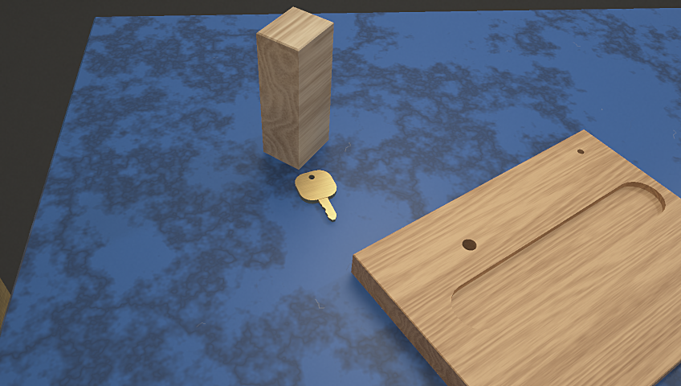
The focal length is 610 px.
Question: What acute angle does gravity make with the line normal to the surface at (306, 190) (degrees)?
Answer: Roughly 0 degrees.

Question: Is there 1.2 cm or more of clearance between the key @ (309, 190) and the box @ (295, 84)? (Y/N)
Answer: N.

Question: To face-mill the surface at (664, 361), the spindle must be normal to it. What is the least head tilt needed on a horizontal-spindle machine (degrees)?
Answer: Roughly 90 degrees.

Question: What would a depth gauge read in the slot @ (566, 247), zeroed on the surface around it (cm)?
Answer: Roughly 0.4 cm.

